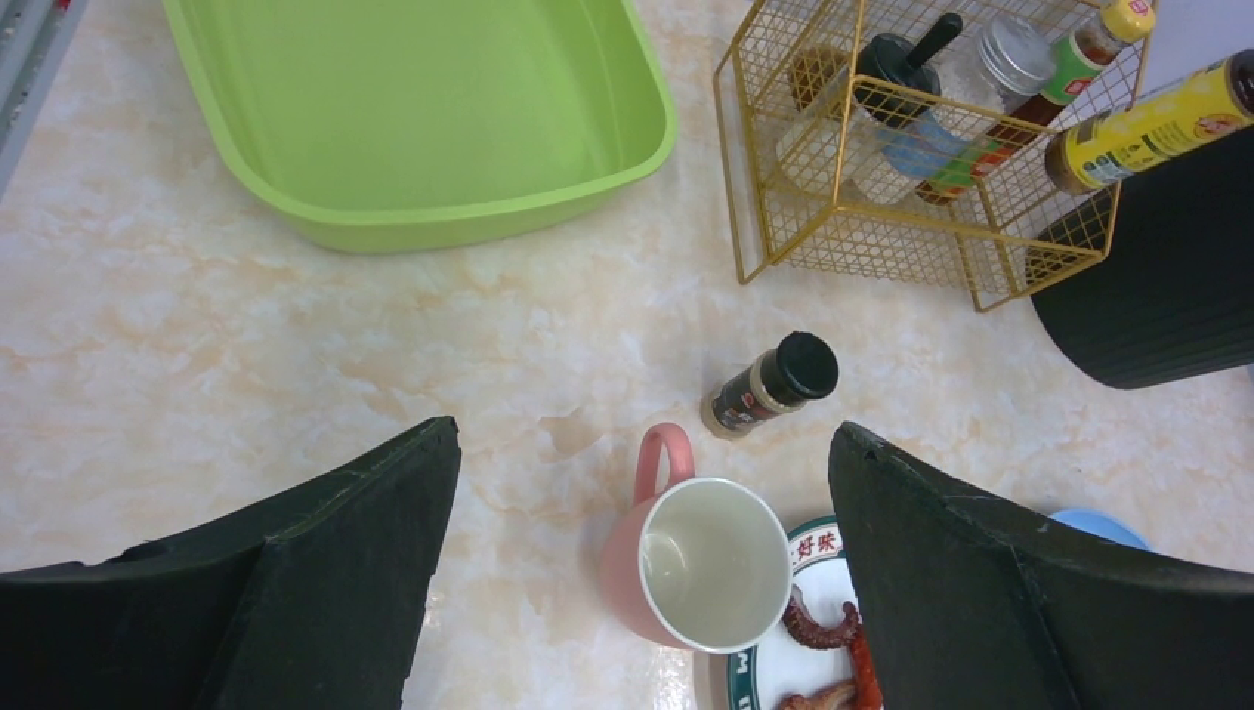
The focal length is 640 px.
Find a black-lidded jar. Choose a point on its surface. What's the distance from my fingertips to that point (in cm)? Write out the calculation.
Where the fingertips would meet: at (637, 438), depth: about 14.9 cm
Black-lidded jar: at (785, 380), depth: about 36.0 cm
Forward = object depth - fingertip depth = 36.0 - 14.9 = 21.1 cm
Right of the fingertips: about 8.4 cm
Down from the fingertips: about -0.5 cm
Straight-line distance = sqrt(forward^2 + right^2 + down^2) = sqrt(21.1^2 + 8.4^2 + (-0.5)^2) = 22.7 cm
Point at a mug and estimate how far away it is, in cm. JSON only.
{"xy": [694, 561], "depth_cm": 38.1}
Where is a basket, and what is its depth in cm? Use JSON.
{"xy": [794, 89], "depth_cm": 56.7}
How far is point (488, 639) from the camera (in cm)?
35.2
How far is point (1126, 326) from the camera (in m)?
0.554
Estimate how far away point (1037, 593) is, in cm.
7.0
